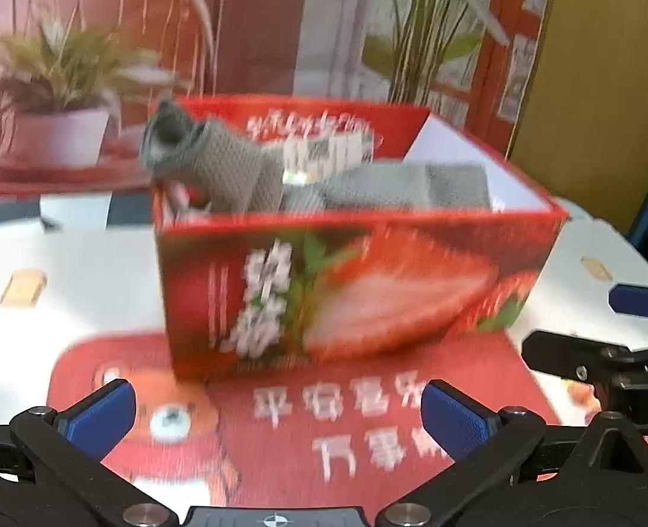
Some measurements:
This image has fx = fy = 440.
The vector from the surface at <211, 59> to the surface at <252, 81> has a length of 0.06m.
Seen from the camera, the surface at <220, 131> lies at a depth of 0.22m.
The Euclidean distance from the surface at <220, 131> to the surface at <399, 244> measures 0.12m.
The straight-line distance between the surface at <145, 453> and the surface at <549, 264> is 0.46m.
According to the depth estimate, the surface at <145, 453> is 0.23m from the camera.
